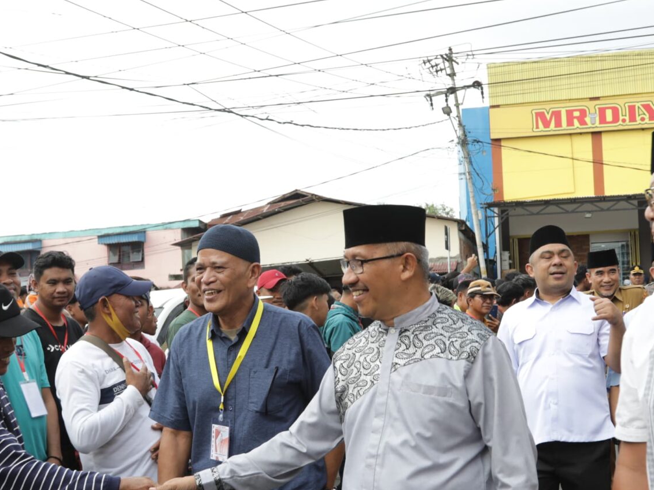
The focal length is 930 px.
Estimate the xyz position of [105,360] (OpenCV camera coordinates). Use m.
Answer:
(-1.02, 0.54, 4.24)

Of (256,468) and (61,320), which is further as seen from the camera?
(61,320)

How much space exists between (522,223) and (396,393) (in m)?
29.2

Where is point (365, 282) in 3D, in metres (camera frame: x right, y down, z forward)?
(0.12, 0.13, 3.04)

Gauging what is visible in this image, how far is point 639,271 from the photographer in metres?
18.6

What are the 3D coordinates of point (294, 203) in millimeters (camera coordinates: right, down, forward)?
(-1098, -1364, 31230)

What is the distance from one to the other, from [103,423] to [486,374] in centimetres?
198

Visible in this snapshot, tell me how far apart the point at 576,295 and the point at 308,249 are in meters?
25.9

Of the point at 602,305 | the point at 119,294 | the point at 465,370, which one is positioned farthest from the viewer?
the point at 602,305

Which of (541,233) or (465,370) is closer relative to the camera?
(465,370)

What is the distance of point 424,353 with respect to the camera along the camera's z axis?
2904mm

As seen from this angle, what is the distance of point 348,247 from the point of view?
3.09 metres

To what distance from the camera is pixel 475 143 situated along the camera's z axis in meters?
31.6

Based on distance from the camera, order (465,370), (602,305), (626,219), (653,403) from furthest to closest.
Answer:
(626,219)
(602,305)
(465,370)
(653,403)

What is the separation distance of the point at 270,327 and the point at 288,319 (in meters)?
0.09

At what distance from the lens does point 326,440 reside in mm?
3152

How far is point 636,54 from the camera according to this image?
1243 inches

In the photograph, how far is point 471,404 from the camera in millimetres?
2835

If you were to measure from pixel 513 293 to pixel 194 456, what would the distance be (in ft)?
16.9

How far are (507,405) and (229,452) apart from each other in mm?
1268

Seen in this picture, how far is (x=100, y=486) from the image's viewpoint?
3.23 metres

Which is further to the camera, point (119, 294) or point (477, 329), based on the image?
point (119, 294)

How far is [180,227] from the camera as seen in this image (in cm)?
3427
